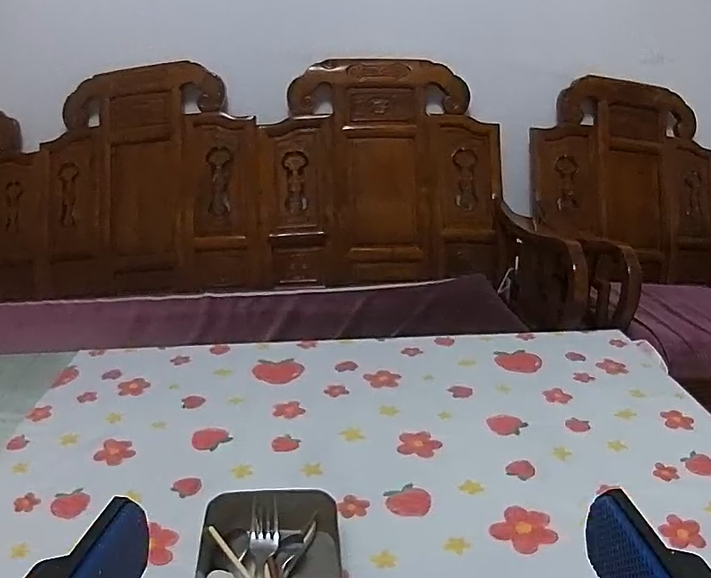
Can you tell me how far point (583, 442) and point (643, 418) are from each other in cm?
12.4

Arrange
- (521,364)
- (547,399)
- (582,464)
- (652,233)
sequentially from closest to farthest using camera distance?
(582,464), (547,399), (521,364), (652,233)

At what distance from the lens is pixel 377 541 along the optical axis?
0.493 metres

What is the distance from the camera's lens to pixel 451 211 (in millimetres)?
1558

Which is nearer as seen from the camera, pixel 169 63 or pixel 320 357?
pixel 320 357

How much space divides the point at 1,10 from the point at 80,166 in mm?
680

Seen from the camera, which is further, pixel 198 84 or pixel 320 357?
pixel 198 84

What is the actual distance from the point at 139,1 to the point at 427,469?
1.559m

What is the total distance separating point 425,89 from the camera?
1520mm

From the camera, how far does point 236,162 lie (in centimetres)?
152.5

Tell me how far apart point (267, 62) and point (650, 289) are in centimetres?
132.1

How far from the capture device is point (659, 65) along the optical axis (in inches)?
59.54

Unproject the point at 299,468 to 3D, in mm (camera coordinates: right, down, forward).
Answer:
(-66, 206, 605)

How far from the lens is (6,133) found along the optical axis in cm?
147.7

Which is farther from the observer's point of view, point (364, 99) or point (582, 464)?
point (364, 99)

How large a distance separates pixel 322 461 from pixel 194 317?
0.823 meters

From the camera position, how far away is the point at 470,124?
1.540 meters

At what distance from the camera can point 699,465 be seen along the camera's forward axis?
570mm

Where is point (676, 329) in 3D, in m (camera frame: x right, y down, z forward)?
(0.783, 0.082, 1.168)

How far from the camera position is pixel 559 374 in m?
0.808

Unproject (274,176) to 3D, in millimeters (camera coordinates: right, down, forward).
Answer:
(-232, -323, 1533)

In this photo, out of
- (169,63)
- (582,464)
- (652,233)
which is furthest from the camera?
(652,233)

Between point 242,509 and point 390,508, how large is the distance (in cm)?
15.7
